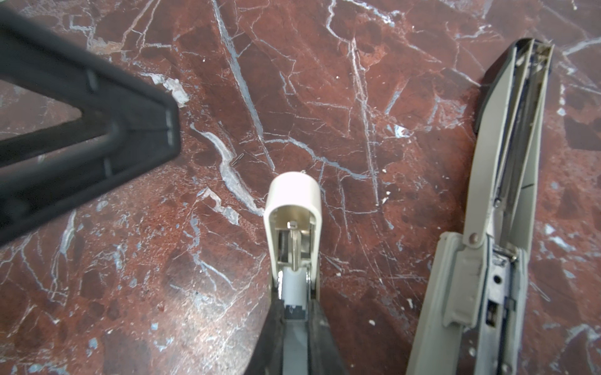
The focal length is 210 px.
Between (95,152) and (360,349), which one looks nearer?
(95,152)

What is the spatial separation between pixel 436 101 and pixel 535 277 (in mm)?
125

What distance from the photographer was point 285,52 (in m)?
0.186

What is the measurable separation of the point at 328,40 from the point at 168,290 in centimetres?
22.2

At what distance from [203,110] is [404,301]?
0.634 ft

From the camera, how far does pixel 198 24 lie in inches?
7.87

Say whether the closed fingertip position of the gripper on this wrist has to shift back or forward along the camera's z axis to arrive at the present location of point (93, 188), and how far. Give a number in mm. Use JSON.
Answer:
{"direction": "back", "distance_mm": 48}

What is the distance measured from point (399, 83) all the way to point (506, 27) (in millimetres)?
110

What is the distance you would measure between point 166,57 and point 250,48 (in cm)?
7.6

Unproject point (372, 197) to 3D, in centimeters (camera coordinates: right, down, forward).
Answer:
(5.5, 0.5, 14.7)

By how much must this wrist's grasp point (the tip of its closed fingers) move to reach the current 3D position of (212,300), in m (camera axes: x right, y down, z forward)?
(-0.049, 0.015, 0.038)

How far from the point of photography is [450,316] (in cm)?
11.2

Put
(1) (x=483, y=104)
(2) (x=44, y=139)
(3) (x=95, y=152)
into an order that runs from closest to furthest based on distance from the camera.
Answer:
(3) (x=95, y=152), (2) (x=44, y=139), (1) (x=483, y=104)

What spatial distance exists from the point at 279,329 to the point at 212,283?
0.078 m

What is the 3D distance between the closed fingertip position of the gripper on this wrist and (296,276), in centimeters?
1.3

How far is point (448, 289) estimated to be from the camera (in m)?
0.120

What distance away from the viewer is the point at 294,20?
19.6 cm

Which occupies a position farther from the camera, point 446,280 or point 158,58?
point 158,58

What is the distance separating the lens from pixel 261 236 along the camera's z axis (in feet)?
0.468

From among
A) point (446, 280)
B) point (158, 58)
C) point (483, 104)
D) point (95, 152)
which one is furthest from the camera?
point (158, 58)

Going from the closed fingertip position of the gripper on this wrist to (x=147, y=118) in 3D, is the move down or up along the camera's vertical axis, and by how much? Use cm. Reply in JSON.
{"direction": "up", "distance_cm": 6.6}

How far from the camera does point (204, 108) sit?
0.568ft

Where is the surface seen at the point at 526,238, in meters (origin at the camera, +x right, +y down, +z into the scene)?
(0.121, 0.024, 0.109)

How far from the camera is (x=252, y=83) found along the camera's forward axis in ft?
0.584

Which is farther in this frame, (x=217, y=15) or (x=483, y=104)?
(x=217, y=15)

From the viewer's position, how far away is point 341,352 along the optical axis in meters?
0.122

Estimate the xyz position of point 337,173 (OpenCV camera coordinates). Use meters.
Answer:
(0.032, -0.011, 0.153)
